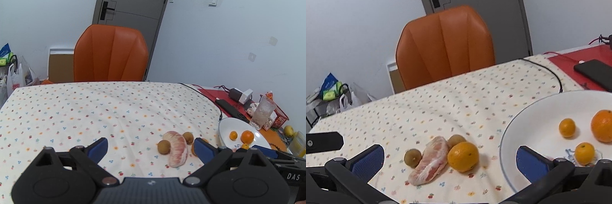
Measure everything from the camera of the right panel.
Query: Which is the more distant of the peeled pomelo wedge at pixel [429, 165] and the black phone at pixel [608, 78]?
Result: the black phone
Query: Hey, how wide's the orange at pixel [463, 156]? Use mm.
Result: 39 millimetres
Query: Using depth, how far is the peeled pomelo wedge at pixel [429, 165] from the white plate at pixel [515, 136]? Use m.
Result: 0.117 metres
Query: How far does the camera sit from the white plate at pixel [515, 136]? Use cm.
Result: 24.3 centimetres
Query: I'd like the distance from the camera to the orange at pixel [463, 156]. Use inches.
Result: 9.6 inches
